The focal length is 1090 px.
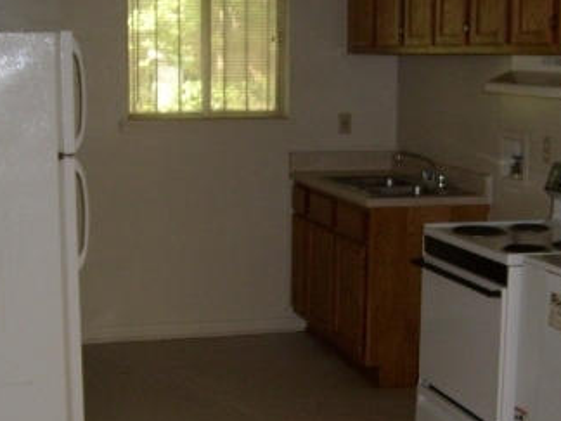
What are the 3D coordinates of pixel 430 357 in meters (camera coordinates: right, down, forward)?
(0.59, 0.58, 4.23)

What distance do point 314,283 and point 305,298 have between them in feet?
0.64

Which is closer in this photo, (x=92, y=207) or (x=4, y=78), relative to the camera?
(x=4, y=78)

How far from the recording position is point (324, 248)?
557 cm

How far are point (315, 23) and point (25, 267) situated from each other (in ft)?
9.01

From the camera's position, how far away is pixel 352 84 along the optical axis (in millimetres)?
6214

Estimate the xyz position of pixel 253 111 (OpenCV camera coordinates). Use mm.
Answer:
(-149, -554, 6139)

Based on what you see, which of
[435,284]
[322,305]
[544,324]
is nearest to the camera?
[544,324]

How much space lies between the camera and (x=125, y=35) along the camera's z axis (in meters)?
5.83

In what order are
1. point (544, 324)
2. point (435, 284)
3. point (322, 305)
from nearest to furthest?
point (544, 324) → point (435, 284) → point (322, 305)

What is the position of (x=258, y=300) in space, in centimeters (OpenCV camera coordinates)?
(-12, 51, 620)

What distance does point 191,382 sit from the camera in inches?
207

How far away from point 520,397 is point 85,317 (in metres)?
2.98

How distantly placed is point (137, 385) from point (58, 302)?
52.3 inches

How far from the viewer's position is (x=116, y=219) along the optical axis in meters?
5.92

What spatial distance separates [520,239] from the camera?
4063 mm

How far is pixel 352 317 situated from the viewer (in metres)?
5.21

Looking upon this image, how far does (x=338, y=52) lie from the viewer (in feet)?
20.2

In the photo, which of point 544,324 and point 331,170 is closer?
point 544,324

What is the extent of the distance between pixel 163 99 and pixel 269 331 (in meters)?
1.44

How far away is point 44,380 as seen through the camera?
13.1 ft

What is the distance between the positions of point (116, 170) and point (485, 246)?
264cm

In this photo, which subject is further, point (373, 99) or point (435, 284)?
point (373, 99)
